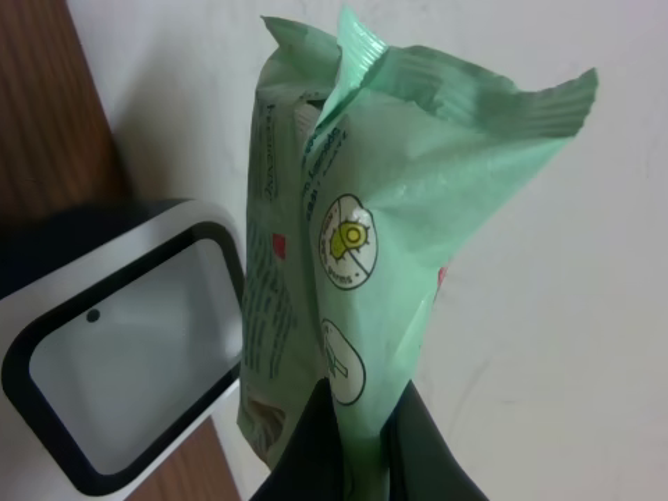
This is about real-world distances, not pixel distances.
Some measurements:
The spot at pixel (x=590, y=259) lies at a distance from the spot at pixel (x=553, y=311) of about 3 cm.
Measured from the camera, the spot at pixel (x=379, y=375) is 8 cm away.
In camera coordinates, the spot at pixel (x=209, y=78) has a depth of 21 cm.
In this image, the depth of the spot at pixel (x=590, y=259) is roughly 21 cm.
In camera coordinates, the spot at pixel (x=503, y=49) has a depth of 18 cm.
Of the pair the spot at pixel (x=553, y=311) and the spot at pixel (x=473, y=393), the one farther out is the spot at pixel (x=473, y=393).
